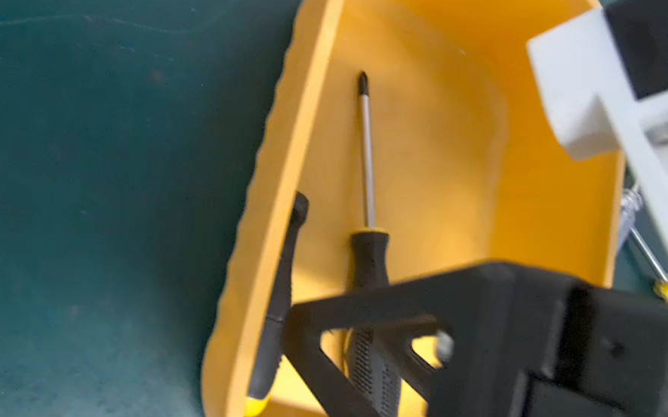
The distance between the camera and the surface at (335,341) comes out to 231mm.
The depth of the surface at (347,222) is 240mm.
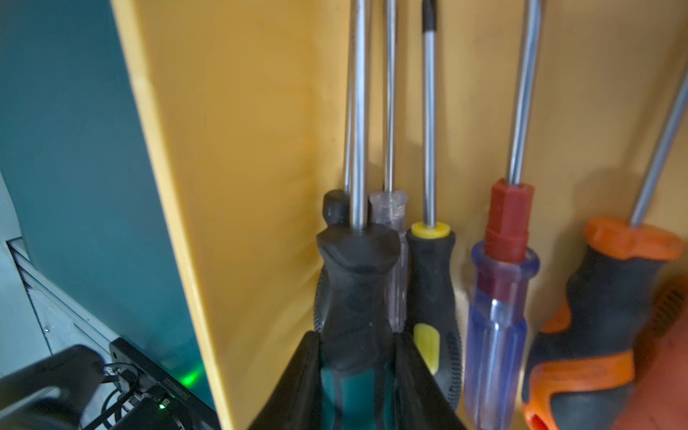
The distance between the camera and the surface at (339,414) comes out to 72mm.
The depth of the surface at (508,393) is 93mm.
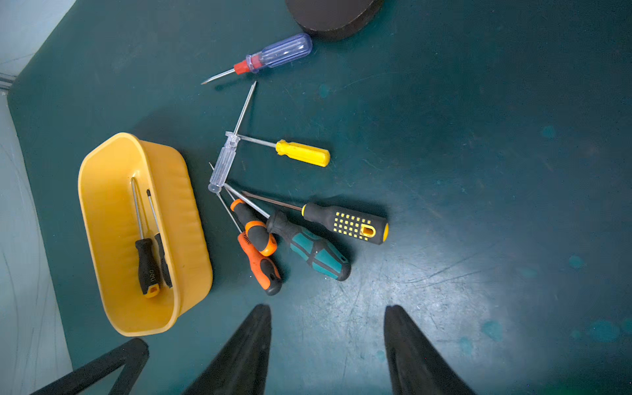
The distance between the camera and the surface at (447,264) comes out to 218mm.
The depth of the surface at (568,352) is 188mm.
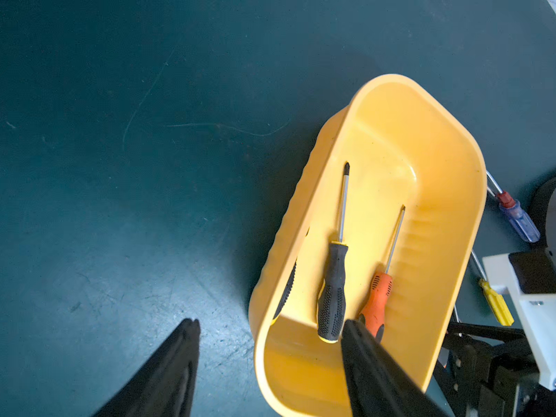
The distance between the camera and the surface at (373,63) comes out to 243mm.
The depth of the surface at (525,136) is 344mm.
